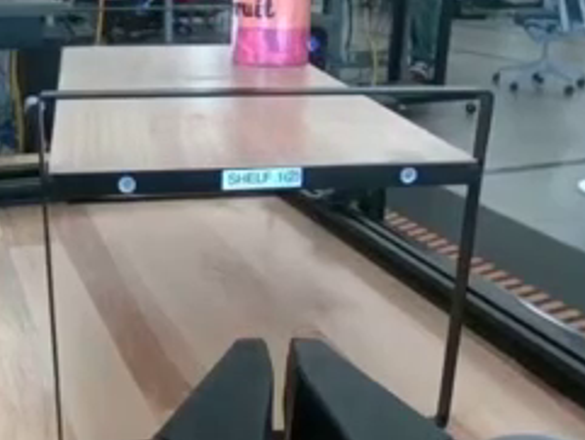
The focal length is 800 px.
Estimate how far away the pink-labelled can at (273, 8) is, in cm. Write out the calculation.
True span ~ 5.3 cm
Edge pixels: (235, 7), (310, 9)
Span in pixels = sqrt((310 - 235)**2 + (9 - 7)**2) = 75 px
Depth = focal length * true span / span in pixels = 800 * 5.3 / 75 = 56.5 cm
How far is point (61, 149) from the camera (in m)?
0.374
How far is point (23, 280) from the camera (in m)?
0.592
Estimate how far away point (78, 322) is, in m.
0.529
